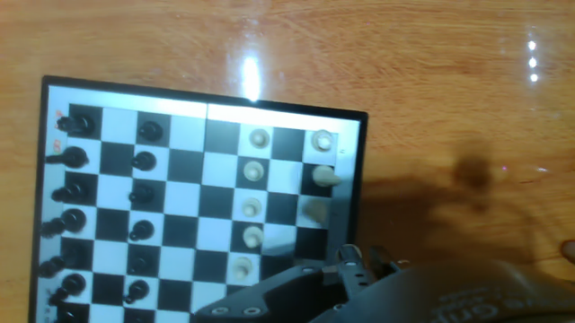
Prompt: Estimate the distance between the camera and the point at (349, 15). Give it in m. Digits only.
Response: 0.287

Prompt: So how far away from us is the point at (138, 259) in this picture (m)? Digits only.
Response: 0.277

Prompt: How distant is the point at (363, 19) from the point at (555, 196) (m)? Digits only.
Response: 0.192

Prompt: From the camera, how far is the point at (101, 37) (m)? Digits only.
Response: 0.281

